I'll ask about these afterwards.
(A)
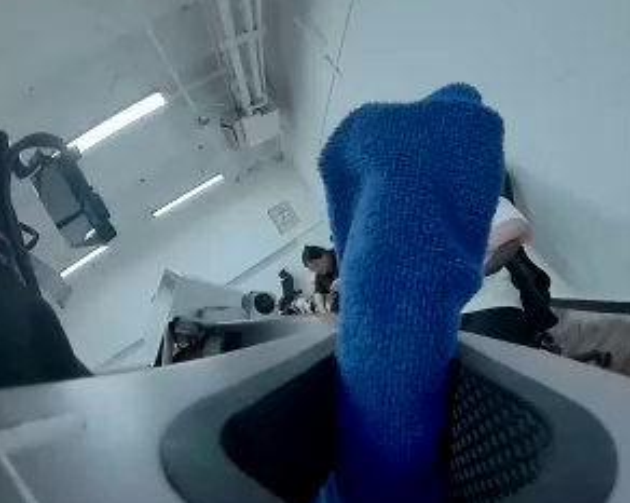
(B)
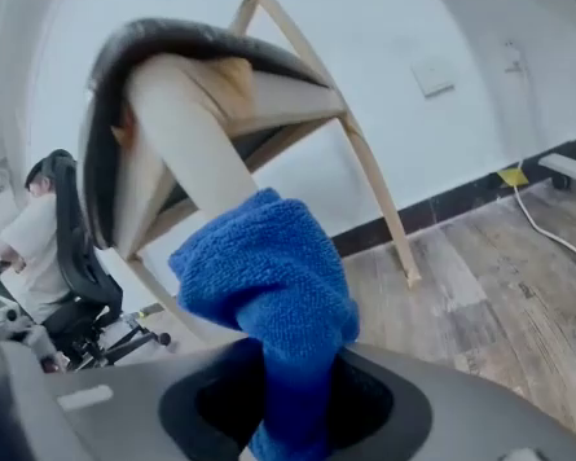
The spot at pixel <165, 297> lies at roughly 1 foot from the camera.
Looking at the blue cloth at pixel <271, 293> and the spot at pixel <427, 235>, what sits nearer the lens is the blue cloth at pixel <271, 293>.
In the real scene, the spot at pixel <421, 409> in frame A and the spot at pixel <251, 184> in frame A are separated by 20 feet, point to point.
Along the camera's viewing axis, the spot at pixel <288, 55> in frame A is 9 feet out.
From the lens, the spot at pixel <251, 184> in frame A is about 19 feet away.
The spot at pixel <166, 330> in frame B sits 3 feet from the camera.
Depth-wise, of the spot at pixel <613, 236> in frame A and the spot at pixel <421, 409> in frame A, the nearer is the spot at pixel <421, 409> in frame A.
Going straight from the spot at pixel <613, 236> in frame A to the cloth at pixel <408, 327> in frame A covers 5 feet.
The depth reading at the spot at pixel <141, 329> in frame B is 3 feet.
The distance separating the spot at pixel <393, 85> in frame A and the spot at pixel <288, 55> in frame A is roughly 6 feet.
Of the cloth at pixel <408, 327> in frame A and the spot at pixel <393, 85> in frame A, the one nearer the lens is the cloth at pixel <408, 327> in frame A.
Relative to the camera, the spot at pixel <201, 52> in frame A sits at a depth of 10 feet.
